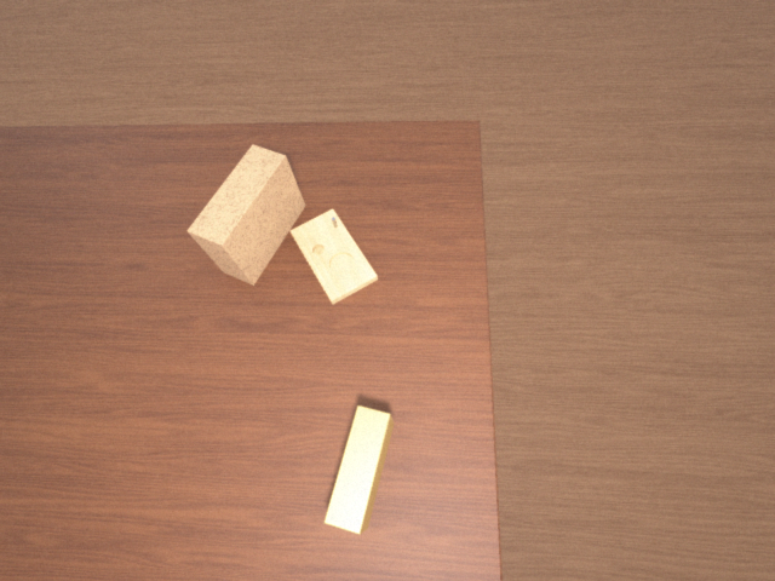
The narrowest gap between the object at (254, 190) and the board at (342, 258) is 0.5 centimeters.
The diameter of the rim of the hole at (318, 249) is 1.3 centimeters.
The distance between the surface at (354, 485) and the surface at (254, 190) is 27.6 centimeters.
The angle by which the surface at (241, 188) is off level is 0°.
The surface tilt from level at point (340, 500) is 0°.
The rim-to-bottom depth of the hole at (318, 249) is 0.7 centimeters.
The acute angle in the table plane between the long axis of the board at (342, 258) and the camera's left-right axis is 60°.
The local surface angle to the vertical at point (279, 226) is 0°.
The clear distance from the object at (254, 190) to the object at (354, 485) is 18.4 centimeters.
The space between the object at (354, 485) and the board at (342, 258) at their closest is 11.8 centimeters.
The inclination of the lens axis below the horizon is 65°.
